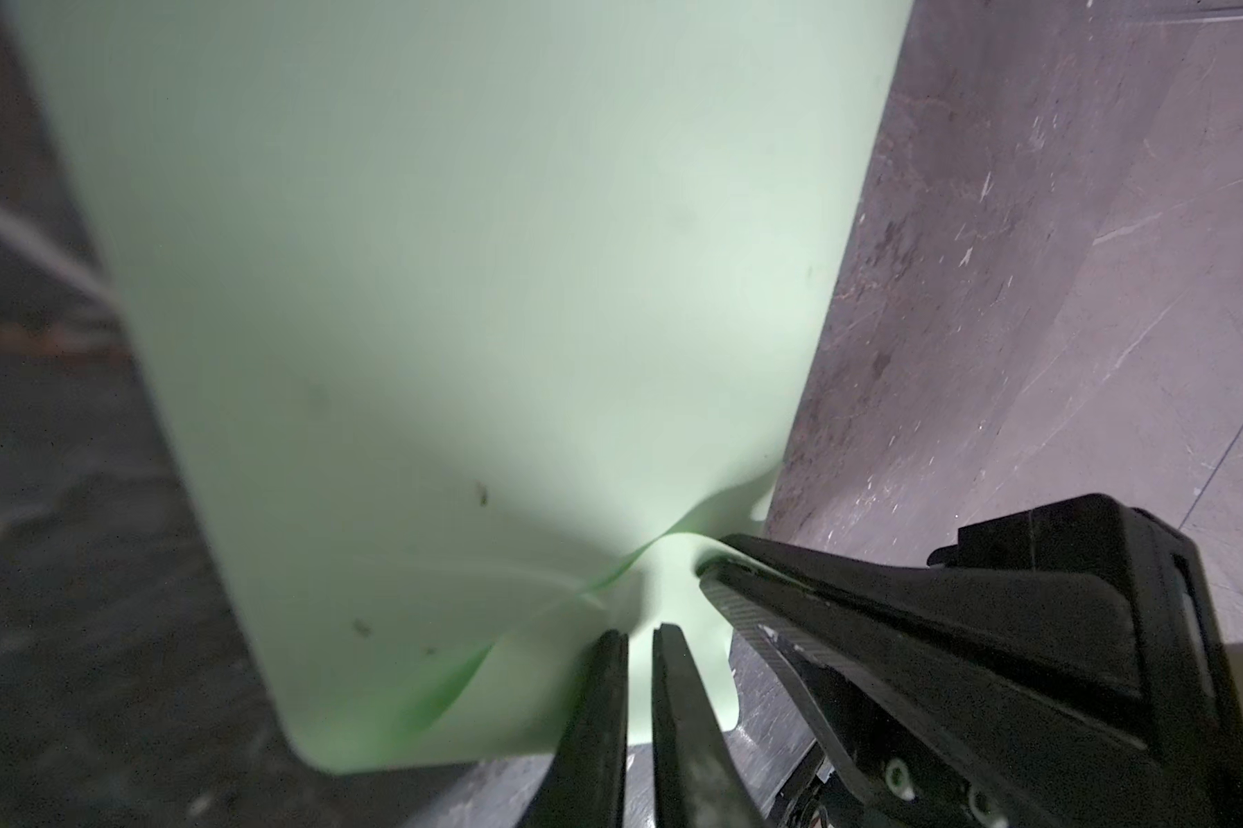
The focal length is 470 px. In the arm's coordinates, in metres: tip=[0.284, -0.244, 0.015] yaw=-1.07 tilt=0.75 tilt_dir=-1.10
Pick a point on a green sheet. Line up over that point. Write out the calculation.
Green sheet: pixel (593, 215)
Going straight down, the gripper lands at: (622, 648)
Error right in the picture ≈ -0.006 m
Error up in the picture ≈ 0.081 m
Picture right, in the arm's axes = (cos(yaw), sin(yaw)) = (cos(-1.07), sin(-1.07)) = (0.480, -0.877)
Picture up, in the arm's axes = (-sin(yaw), cos(yaw)) = (0.877, 0.480)
Move = error right × picture right + error up × picture up = -0.006 × (0.480, -0.877) + 0.081 × (0.877, 0.480) = (0.068, 0.044) m
Goal = tip + move = (0.284, -0.244) + (0.068, 0.044) = (0.352, -0.200) m
Length of the move = √(0.068² + 0.044²) = 0.081 m
Lined up already (within 0.02 m)? 0.081 ≥ 0.02, so no
